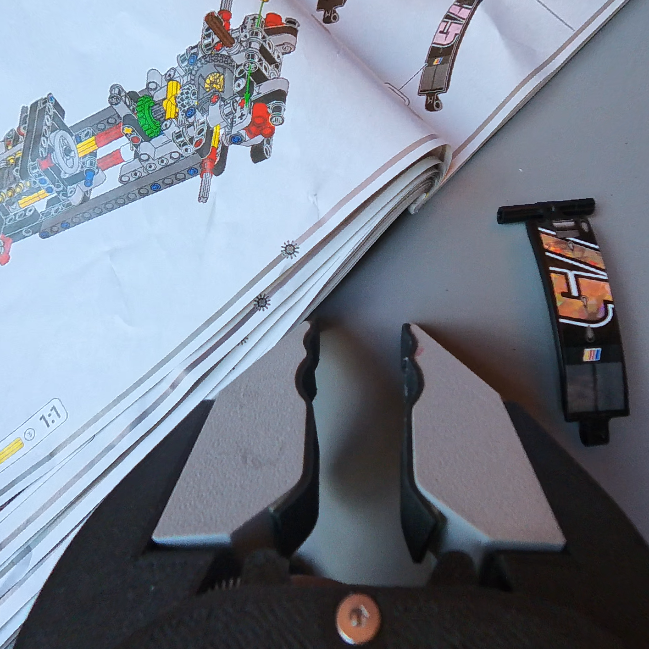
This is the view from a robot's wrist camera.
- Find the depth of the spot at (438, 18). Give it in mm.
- 186 millimeters
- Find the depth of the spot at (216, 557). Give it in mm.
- 60 millimeters
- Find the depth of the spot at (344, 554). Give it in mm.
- 131 millimeters
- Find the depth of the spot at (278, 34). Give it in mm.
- 146 millimeters
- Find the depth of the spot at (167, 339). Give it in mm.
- 144 millimeters
